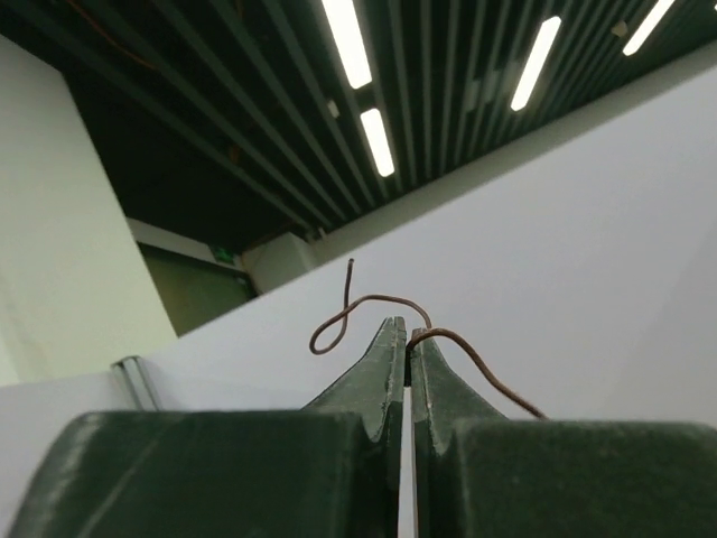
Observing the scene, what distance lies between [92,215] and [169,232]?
5.491 feet

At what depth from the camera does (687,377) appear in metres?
0.649

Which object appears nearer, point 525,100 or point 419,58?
point 419,58

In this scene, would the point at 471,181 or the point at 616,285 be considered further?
the point at 471,181

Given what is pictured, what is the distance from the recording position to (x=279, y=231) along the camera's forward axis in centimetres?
379.3

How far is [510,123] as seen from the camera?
3631mm

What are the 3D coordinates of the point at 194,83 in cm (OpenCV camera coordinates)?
(-68.1, -77.8, 211.5)

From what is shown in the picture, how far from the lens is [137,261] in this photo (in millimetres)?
1450

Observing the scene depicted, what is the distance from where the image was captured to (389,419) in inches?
3.02

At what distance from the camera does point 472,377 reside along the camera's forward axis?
69.6cm

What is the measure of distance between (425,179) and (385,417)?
3.990 meters

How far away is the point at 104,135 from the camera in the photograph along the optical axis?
6.939 feet

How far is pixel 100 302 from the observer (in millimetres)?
1191

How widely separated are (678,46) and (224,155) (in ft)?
10.989

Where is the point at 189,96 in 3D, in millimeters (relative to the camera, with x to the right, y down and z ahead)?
(-691, -712, 2091)

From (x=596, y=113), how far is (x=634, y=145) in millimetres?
3548

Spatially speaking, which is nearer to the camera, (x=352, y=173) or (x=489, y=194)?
(x=489, y=194)
